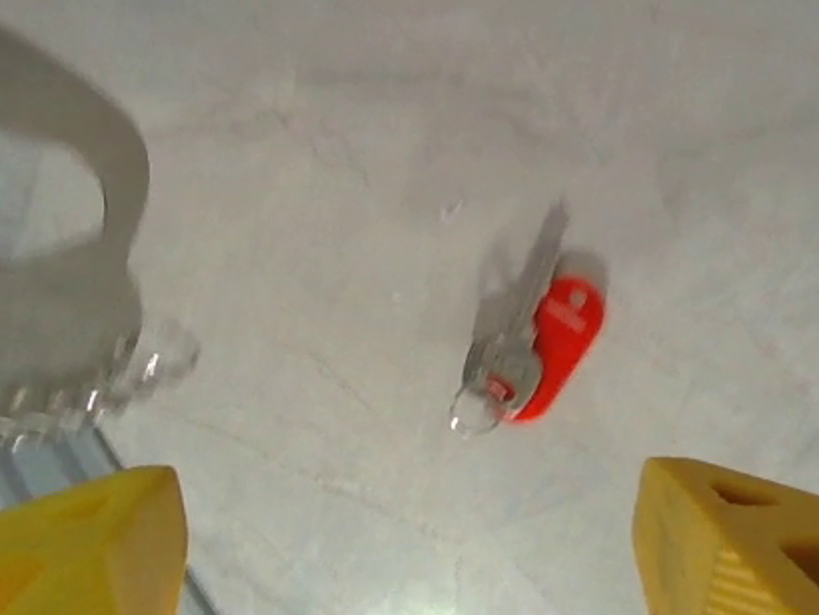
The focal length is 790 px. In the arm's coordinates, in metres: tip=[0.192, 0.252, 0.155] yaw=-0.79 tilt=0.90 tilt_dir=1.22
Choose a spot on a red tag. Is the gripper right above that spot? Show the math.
Red tag: at (570, 312)
Spot straight below the gripper: (658, 489)
Gap right in the image ≈ -0.019 m
Gap up in the image ≈ 0.051 m
Image right, in the arm's axes = (cos(yaw), sin(yaw)) = (cos(-0.79), sin(-0.79)) = (0.704, -0.710)
Image up, in the arm's axes = (-sin(yaw), cos(yaw)) = (0.710, 0.704)
Move = gap right × image right + gap up × image up = -0.019 × (0.704, -0.710) + 0.051 × (0.710, 0.704) = (0.023, 0.049) m
New position = tip + move = (0.192, 0.252) + (0.023, 0.049) = (0.215, 0.301) m
Distance to move = √(0.023² + 0.049²) = 0.054 m
Lined up (within 0.02 m)? 0.054 ≥ 0.02, so no
